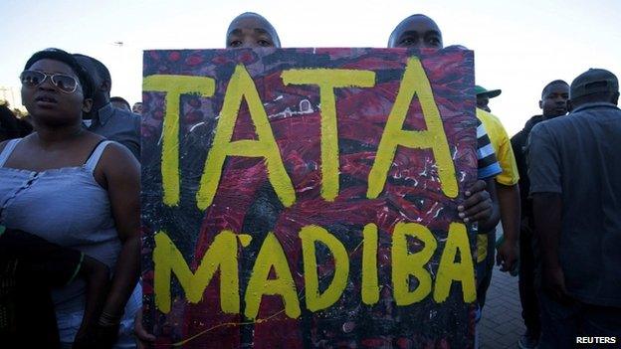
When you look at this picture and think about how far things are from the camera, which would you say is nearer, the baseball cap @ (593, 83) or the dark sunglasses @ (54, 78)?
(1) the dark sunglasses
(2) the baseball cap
(1) the dark sunglasses
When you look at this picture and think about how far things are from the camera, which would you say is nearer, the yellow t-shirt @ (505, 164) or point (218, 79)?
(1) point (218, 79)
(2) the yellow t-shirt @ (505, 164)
(1) point (218, 79)
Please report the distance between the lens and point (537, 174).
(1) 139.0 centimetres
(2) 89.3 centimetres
(1) 139.0 centimetres
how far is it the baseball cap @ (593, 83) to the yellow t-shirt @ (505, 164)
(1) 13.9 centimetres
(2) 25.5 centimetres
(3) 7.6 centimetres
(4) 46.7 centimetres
(4) 46.7 centimetres
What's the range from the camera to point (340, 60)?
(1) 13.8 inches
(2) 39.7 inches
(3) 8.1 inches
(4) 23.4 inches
(2) 39.7 inches
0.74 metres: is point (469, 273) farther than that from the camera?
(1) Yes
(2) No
(1) Yes
